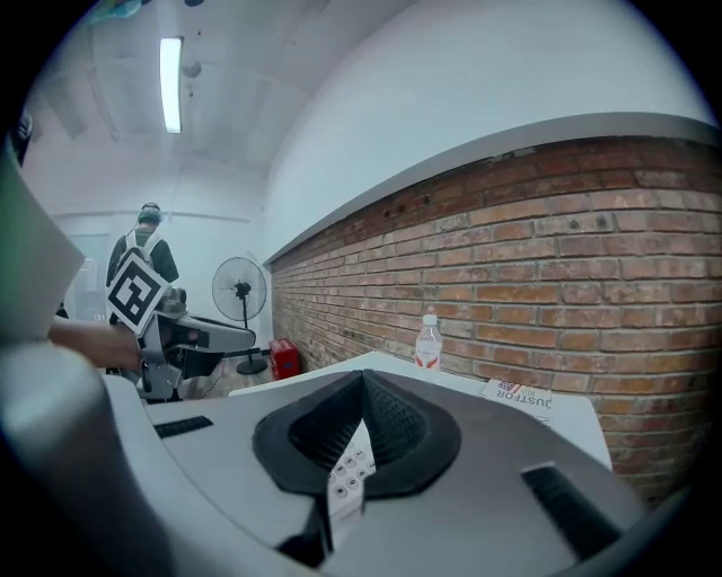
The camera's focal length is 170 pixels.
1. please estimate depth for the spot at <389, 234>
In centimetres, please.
72.5 centimetres
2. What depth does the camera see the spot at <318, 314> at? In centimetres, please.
122.6 centimetres
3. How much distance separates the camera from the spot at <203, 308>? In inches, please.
75.5 inches
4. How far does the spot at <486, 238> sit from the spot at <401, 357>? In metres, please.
0.547 metres
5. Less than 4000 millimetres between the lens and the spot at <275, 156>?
Yep
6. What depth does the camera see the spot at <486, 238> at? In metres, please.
0.438 metres
